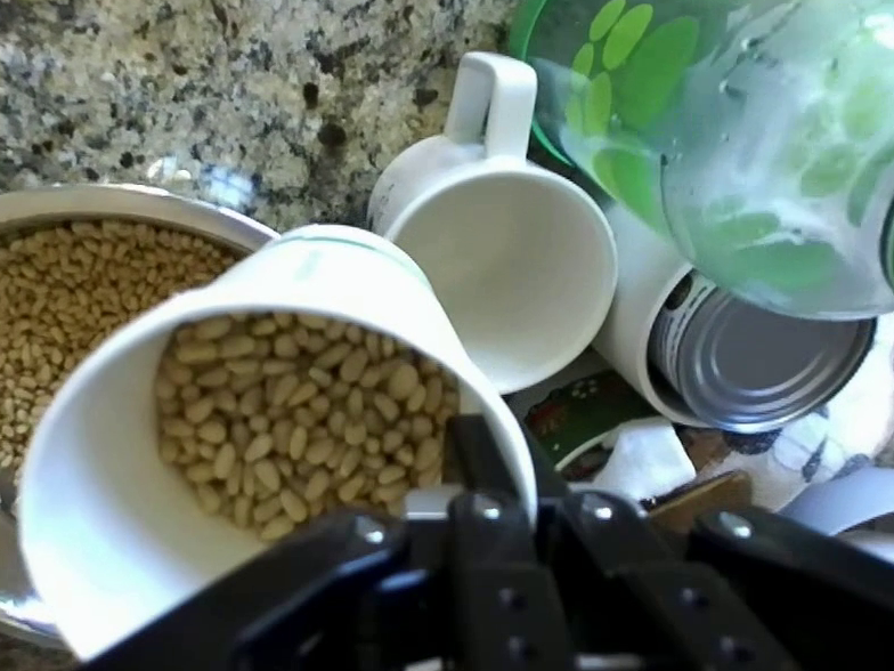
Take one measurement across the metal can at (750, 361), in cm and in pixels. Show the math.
Physical size ≈ 7.4 cm
Opposite edges: (651, 335), (843, 386)
Size in the image = √((843 − 651)² + (386 − 335)²) = 199 px
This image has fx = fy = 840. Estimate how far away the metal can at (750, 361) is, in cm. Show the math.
Distance = focal length × physical size / size in the image = 840 × 7.4 / 199 = 31.2 cm
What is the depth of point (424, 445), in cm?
19.5
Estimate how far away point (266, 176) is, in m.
0.379
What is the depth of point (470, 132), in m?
0.332
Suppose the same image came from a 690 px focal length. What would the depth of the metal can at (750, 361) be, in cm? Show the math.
Distance = focal length × physical size / size in the image = 690 × 7.4 / 199 = 25.7 cm
